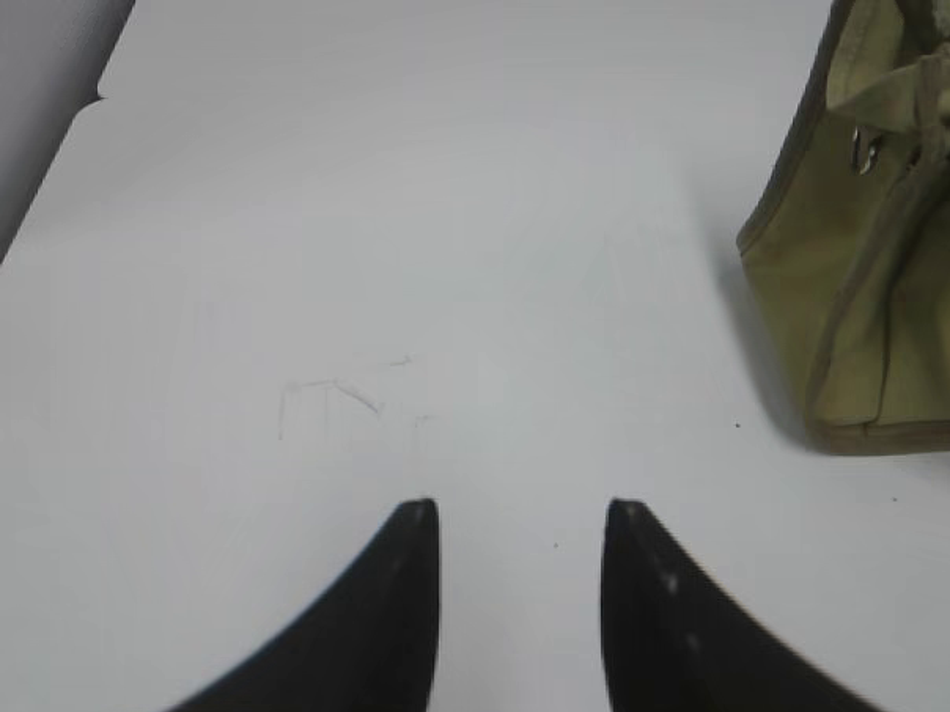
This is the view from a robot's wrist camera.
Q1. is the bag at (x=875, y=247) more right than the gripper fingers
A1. yes

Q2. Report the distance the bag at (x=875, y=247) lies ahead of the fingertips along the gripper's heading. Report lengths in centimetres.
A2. around 23.2 centimetres

